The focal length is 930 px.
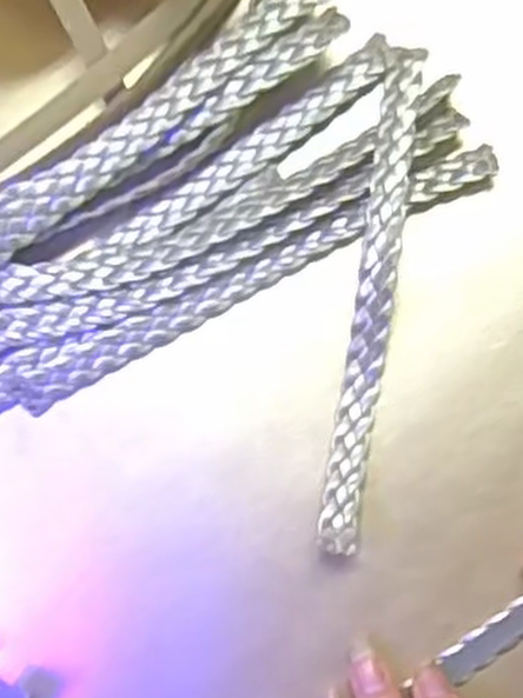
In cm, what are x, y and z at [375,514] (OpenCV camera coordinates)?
(3.8, 5.6, 30.5)

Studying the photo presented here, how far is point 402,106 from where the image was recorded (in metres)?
0.31

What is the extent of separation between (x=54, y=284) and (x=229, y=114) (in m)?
0.08

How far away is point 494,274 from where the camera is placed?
317 millimetres

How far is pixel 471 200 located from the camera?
0.32 metres

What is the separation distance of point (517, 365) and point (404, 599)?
0.09 meters

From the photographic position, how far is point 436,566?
0.30 m

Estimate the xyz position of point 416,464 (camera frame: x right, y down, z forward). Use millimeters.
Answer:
(52, 39, 306)

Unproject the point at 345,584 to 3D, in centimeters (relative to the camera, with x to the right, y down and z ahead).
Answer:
(2.8, 7.9, 30.2)

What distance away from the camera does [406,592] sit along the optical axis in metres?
0.30

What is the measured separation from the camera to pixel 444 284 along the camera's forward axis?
0.32m

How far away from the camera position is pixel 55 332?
12.27 inches

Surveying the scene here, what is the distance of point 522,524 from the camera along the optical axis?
30.1 centimetres

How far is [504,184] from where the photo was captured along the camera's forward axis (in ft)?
1.05
